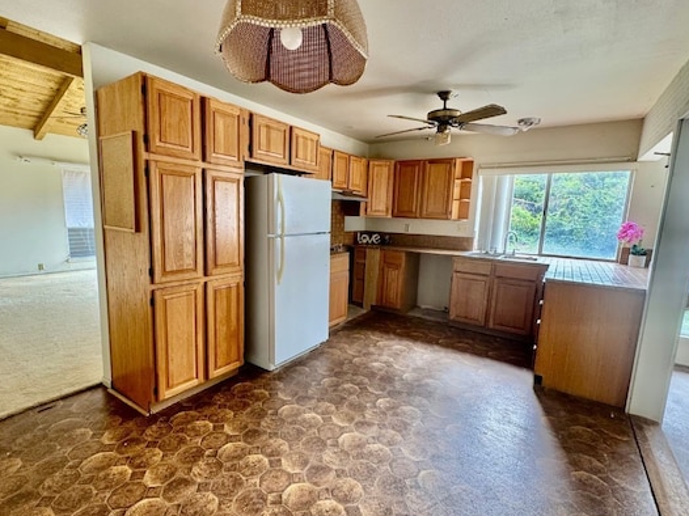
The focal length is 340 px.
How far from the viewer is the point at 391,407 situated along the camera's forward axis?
101 inches

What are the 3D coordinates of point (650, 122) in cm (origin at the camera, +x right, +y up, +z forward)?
(294, 131, 347)

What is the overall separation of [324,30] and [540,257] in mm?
4175

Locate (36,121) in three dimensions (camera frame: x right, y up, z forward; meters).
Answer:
(-5.54, 2.45, 5.75)

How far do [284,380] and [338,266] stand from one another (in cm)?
171

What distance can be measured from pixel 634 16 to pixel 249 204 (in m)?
2.76

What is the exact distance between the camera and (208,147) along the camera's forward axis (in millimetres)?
2442

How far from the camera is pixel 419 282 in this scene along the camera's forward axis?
5.37m

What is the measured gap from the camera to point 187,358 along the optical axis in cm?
248

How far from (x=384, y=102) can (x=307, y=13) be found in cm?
271

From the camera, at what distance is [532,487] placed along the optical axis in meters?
1.87

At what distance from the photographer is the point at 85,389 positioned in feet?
8.40

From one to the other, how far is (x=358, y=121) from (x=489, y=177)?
6.47 feet

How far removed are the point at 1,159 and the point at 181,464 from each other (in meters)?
7.04

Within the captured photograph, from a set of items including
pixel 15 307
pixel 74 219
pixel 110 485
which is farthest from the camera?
pixel 74 219

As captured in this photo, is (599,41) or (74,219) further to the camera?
(74,219)

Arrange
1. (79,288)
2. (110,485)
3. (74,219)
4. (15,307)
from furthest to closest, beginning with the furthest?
(74,219)
(79,288)
(15,307)
(110,485)

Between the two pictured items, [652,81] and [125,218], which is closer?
[125,218]

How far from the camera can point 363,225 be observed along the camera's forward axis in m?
5.63

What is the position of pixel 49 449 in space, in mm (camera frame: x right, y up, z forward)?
(-1767, -1146, 1905)

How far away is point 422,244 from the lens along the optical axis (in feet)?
17.2

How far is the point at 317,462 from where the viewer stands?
1955 mm

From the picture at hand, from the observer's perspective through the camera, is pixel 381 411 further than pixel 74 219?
No
